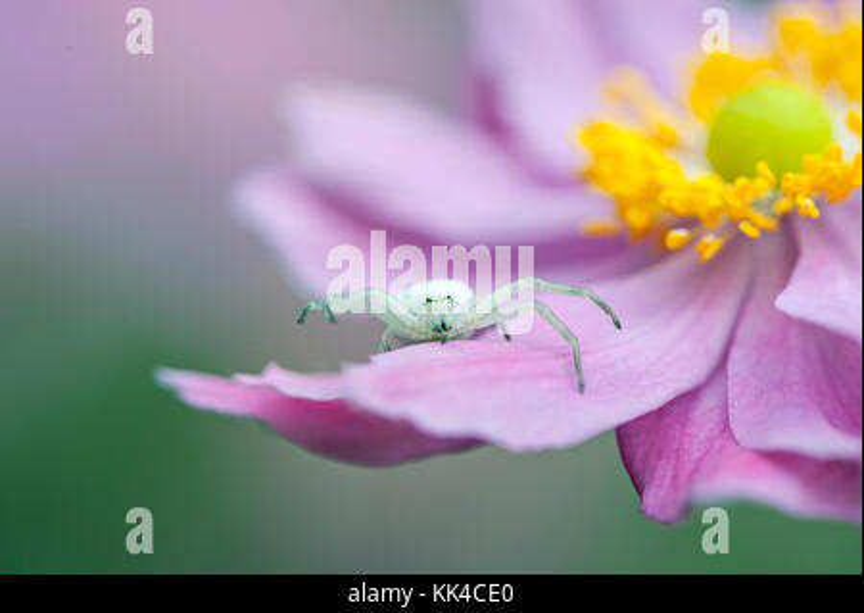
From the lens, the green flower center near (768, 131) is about five inches away.
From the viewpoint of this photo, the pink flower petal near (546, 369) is five inches away.
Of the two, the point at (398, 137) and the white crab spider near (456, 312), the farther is the point at (398, 137).
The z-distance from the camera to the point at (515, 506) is seven inches.
